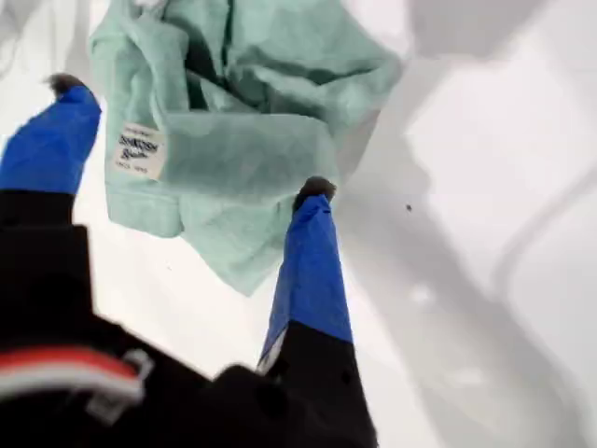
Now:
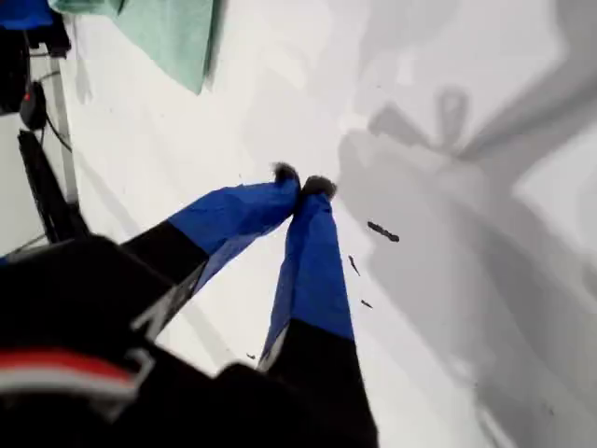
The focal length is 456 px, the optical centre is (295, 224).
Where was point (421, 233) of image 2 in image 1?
[459, 419]
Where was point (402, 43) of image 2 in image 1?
[459, 312]
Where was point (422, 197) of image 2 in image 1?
[463, 400]
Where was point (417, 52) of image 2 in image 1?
[470, 321]
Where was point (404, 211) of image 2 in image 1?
[448, 404]
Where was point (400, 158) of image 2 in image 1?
[449, 374]
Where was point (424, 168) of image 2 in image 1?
[468, 385]
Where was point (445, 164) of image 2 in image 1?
[484, 387]
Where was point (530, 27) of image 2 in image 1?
[548, 336]
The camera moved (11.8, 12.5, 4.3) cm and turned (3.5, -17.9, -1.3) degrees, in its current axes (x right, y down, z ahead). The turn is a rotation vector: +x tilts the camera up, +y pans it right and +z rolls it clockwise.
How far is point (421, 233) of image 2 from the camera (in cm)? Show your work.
In image 1: (459, 419)
Lens distortion: small
Corrected for the turn = (459, 419) rotated by (-3.5, 17.9, 1.3) degrees = (650, 501)
Parallax in y = 501 - 233 = 268 px
Pixels from centre = 501 - 224 = 277 px
Depth = (focal length * move down - pixels from centre * move ahead) / parallax = (456 * 12.5 - 277 * 4.3) / 268 = (5700 - 1191.1) / 268 = 4508.9 / 268 = 16.8 cm
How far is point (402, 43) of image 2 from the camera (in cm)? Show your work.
In image 1: (459, 312)
Lens distortion: small
Corrected for the turn = (459, 312) rotated by (-3.5, 17.9, 1.3) degrees = (649, 368)
Parallax in y = 368 - 43 = 325 px
Pixels from centre = 368 - 224 = 144 px
Depth = (focal length * move down - pixels from centre * move ahead) / parallax = (456 * 12.5 - 144 * 4.3) / 325 = (5700 - 619.2) / 325 = 5080.8 / 325 = 15.6 cm
